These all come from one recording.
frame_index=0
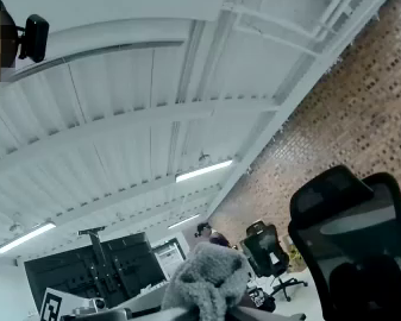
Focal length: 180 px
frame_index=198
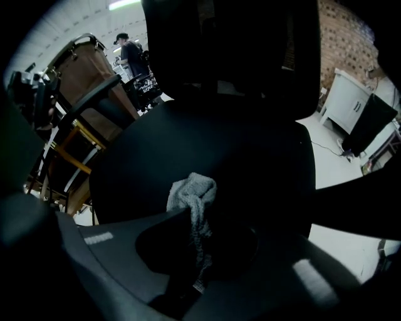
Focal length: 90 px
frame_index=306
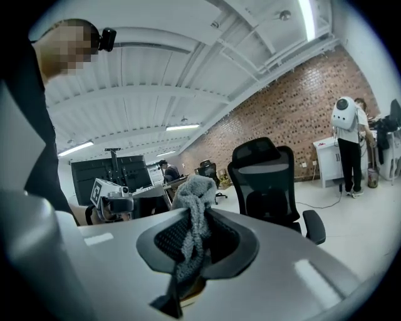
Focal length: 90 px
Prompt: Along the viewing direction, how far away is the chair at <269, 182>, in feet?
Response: approx. 1.9ft

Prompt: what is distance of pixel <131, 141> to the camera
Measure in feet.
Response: approx. 10.5ft

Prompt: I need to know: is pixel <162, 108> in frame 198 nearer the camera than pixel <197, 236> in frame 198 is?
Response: no

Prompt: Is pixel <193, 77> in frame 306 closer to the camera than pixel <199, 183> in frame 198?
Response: no

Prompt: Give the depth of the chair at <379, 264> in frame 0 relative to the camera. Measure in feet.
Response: approx. 1.3ft

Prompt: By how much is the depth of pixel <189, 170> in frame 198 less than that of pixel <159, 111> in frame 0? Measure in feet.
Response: 6.8ft

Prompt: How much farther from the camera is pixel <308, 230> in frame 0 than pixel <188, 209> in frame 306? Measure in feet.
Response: 1.9ft

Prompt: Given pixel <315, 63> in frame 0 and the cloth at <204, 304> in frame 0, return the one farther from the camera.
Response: pixel <315, 63> in frame 0

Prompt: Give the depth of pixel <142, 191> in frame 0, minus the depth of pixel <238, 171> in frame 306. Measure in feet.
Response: 8.6ft

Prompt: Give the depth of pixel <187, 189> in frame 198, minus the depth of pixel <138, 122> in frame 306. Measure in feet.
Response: -7.4ft

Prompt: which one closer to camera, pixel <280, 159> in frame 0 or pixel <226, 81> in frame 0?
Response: pixel <226, 81> in frame 0

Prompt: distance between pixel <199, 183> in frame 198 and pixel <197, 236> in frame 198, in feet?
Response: approx. 0.2ft

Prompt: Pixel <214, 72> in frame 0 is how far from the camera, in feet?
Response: approx. 7.2ft

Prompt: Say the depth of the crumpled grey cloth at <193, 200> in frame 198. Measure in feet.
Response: approx. 0.3ft

